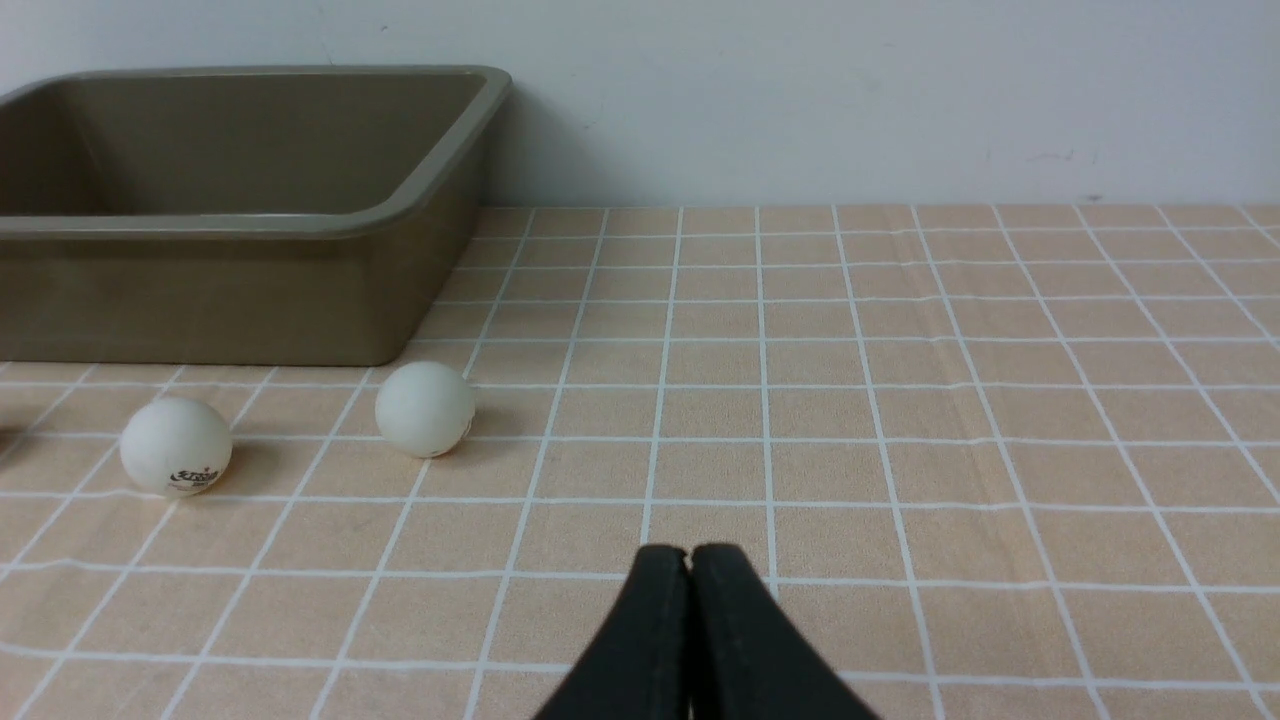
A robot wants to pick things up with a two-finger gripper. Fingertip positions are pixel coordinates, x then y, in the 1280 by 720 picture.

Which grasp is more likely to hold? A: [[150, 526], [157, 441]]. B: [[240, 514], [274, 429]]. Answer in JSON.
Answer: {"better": "A", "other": "slips"}

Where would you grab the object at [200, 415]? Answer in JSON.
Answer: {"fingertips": [[118, 475], [261, 463]]}

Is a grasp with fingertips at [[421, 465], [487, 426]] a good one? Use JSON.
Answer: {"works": false, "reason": "slips"}

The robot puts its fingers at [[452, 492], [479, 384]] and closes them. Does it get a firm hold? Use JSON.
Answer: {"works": false, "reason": "blocked"}

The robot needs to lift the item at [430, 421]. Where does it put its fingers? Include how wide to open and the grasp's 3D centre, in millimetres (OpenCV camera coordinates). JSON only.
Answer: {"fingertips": [[362, 469], [498, 402]], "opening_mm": 65, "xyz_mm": [-95, 25, 382]}

